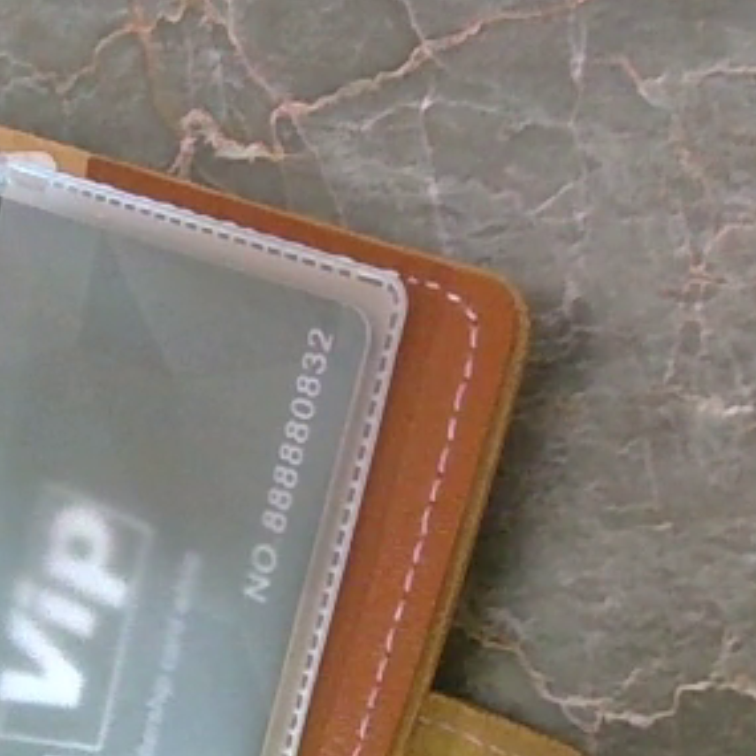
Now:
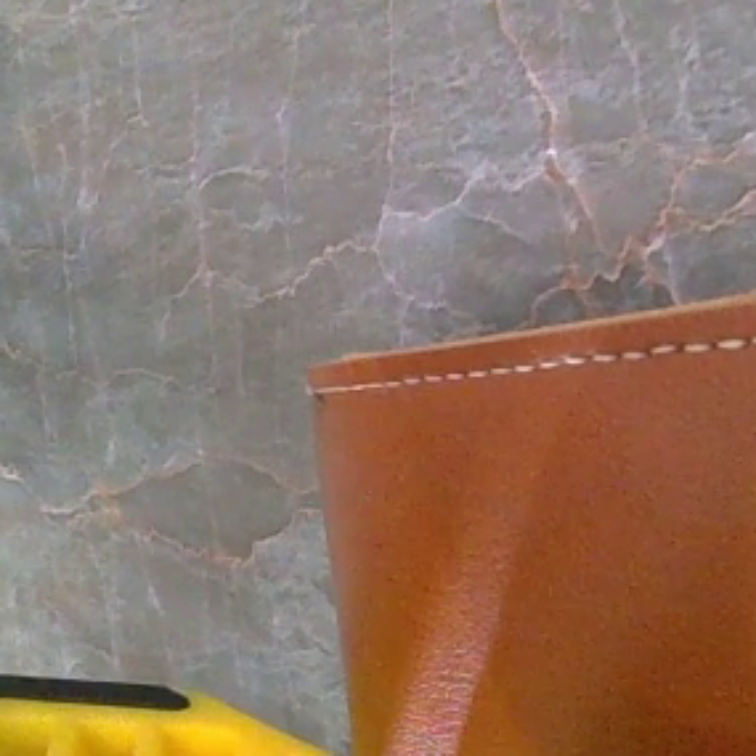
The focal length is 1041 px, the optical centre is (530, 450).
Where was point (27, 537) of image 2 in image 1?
out of view
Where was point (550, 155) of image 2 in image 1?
out of view
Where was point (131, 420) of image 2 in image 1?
out of view
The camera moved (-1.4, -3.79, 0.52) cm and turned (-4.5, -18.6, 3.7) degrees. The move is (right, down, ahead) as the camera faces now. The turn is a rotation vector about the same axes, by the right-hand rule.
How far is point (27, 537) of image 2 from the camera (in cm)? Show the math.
In image 1: out of view, so can't triangulate
Estimated depth ≈ 22.0 cm
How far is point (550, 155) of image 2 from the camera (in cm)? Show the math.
In image 1: out of view, so can't triangulate
Estimated depth ≈ 11.9 cm
